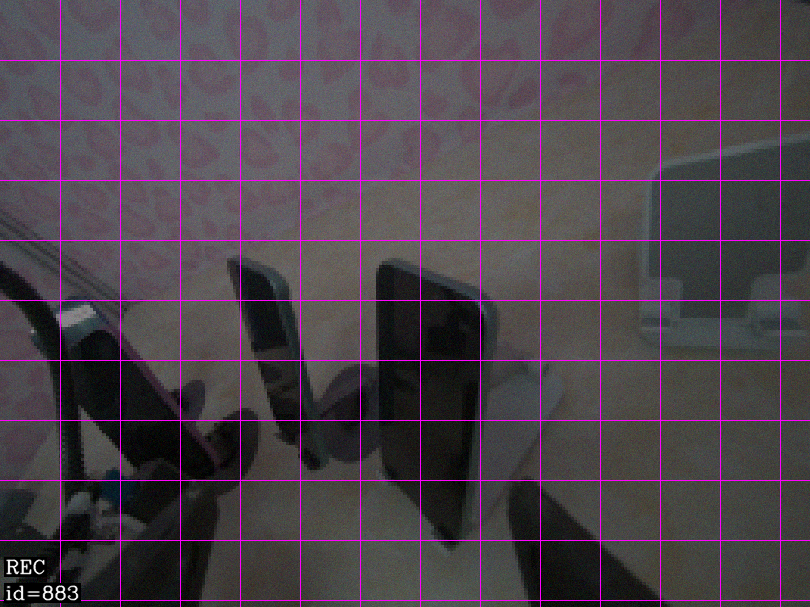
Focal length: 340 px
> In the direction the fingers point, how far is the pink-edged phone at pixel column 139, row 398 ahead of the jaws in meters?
Around 0.155 meters
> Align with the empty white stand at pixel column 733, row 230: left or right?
Right
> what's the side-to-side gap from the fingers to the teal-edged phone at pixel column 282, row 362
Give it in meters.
Left by 0.048 meters
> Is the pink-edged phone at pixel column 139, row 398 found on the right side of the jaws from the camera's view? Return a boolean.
False
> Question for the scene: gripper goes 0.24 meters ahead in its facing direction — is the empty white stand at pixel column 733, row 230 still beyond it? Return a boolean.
False
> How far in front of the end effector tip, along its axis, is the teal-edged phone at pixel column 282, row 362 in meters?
Around 0.124 meters
